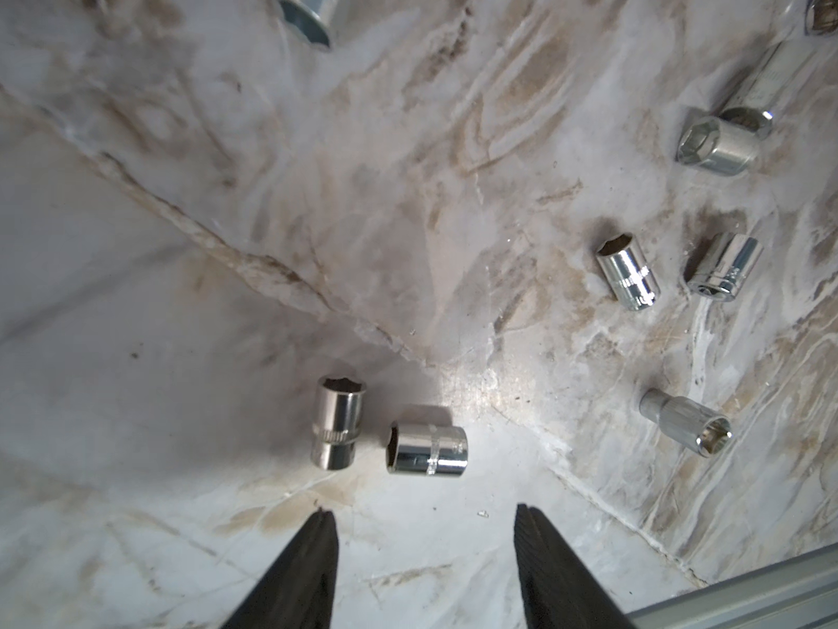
Q1. The distance from the gripper fingertips to the short socket at (630, 278) is what? Give it in inches. A rough figure will do. Format: JSON
A1. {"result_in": 4}

